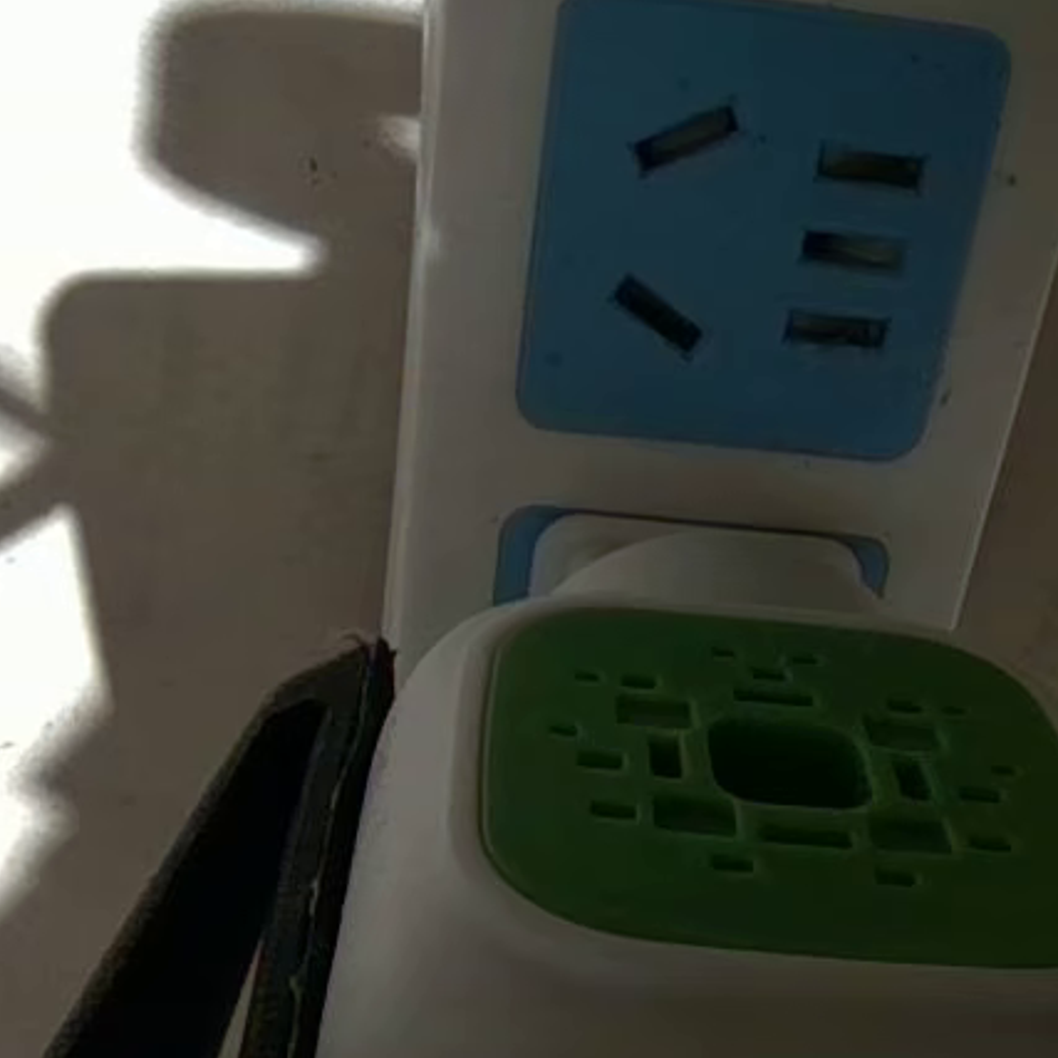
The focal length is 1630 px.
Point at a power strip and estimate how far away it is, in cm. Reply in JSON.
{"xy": [764, 43], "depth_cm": 10.7}
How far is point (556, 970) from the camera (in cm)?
7.4
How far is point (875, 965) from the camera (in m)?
0.08
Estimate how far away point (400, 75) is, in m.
0.15
